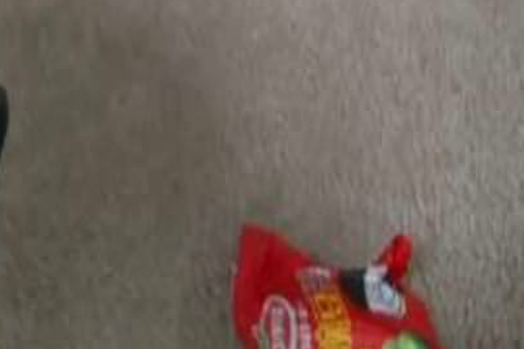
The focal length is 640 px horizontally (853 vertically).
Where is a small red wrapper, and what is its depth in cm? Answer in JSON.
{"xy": [342, 340], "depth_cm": 21.3}
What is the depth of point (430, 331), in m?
0.21
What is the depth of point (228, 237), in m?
0.24
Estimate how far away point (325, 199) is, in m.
0.24
